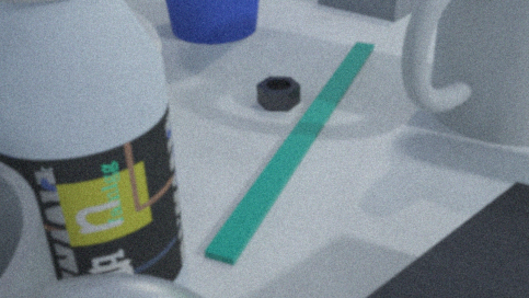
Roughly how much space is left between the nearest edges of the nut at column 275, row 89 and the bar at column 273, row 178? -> 7mm
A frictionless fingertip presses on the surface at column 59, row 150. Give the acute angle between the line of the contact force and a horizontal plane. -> 0°
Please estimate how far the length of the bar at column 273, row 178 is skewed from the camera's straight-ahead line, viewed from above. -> 23°
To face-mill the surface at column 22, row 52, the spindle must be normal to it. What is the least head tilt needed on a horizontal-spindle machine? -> 26°
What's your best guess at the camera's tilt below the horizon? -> 33°
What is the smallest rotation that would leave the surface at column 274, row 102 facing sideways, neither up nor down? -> 0°
